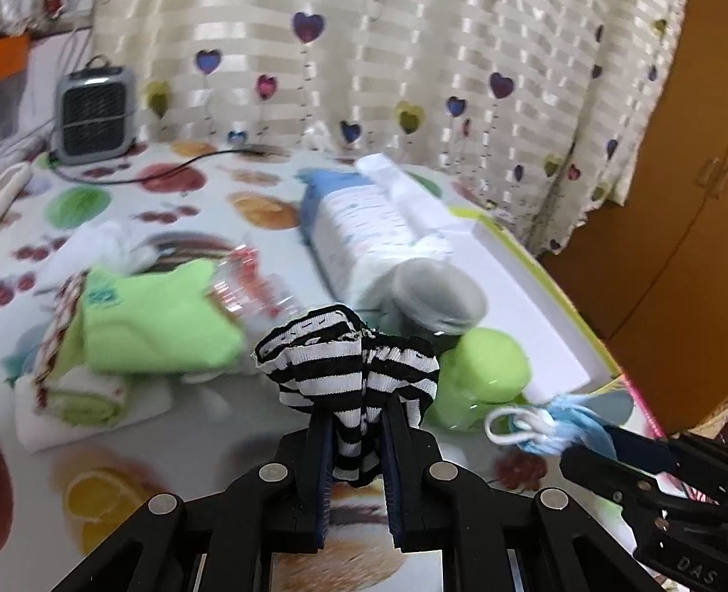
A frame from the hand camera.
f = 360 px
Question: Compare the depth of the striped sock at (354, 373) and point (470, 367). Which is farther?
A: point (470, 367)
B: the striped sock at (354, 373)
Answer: A: point (470, 367)

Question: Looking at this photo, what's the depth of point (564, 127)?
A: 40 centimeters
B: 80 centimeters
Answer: B: 80 centimeters

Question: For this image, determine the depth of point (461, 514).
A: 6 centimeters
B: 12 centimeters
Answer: A: 6 centimeters

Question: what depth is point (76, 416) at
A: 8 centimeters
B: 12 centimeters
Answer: B: 12 centimeters

